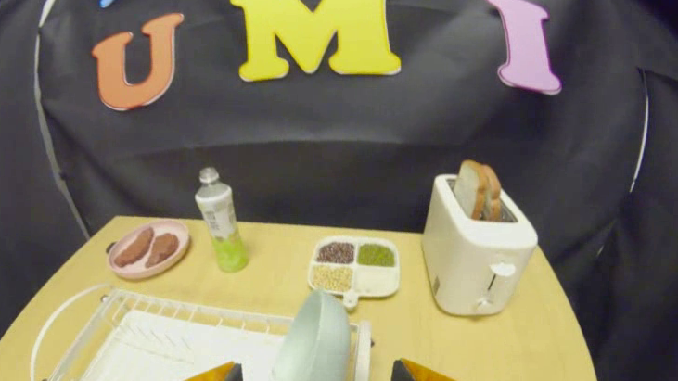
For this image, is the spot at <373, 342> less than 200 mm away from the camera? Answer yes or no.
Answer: No.
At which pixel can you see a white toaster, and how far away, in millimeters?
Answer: <475, 258>, 381 mm
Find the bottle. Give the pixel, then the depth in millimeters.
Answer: <221, 221>, 469 mm
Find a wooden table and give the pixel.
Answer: <507, 346>
